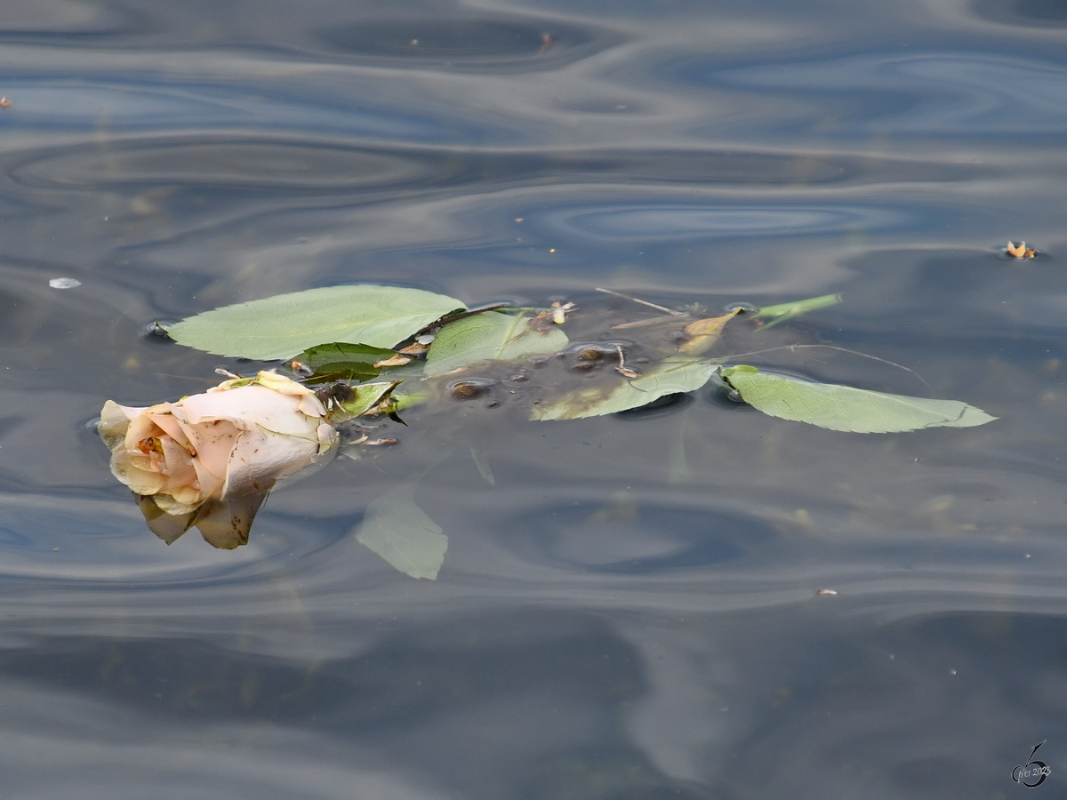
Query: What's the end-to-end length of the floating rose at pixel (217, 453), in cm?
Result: 5.6 cm
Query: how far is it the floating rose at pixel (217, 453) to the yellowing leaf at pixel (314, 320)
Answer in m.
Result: 0.078 m
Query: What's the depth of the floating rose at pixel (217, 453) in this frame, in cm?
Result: 39.3 cm
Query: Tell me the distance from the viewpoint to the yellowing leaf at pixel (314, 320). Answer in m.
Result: 0.460 m
